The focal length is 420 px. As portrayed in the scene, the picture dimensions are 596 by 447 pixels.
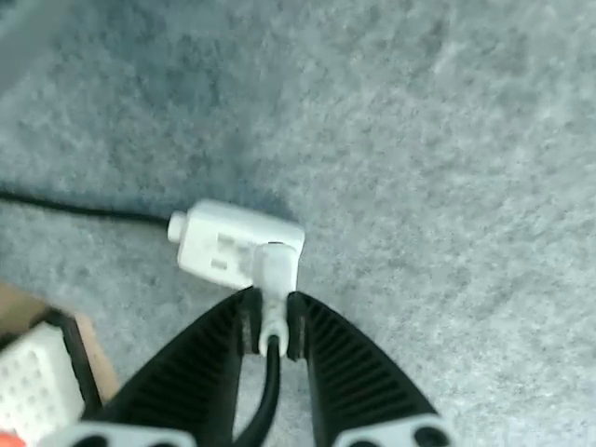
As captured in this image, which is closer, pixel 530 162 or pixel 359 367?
pixel 359 367

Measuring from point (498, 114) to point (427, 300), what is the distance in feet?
0.287

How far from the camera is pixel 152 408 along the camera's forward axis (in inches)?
3.21

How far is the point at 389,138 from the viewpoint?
6.79 inches

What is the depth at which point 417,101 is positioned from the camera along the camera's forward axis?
16.7cm

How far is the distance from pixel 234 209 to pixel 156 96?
55mm

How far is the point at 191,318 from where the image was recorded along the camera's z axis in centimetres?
20.5

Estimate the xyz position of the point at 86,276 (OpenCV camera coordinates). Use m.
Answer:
(-0.105, 0.024, 0.198)

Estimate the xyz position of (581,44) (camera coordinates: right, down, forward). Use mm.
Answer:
(103, -68, 158)

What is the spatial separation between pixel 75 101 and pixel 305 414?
184 millimetres

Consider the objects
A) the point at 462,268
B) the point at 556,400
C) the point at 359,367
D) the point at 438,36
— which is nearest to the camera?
the point at 359,367

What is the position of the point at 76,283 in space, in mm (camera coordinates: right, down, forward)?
(-110, 28, 200)

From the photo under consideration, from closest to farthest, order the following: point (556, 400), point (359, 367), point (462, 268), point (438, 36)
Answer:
1. point (359, 367)
2. point (438, 36)
3. point (462, 268)
4. point (556, 400)

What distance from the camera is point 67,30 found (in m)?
0.162

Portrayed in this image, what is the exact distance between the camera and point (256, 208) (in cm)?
18.5

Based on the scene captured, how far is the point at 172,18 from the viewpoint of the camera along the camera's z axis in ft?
0.524

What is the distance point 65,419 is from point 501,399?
0.716 ft

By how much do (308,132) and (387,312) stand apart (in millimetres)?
93

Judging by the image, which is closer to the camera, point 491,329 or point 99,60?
point 99,60

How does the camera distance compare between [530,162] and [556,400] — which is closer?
[530,162]

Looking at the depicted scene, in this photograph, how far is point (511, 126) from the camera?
16.8cm

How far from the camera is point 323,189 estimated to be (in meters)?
0.181

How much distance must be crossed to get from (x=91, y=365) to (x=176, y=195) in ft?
0.346
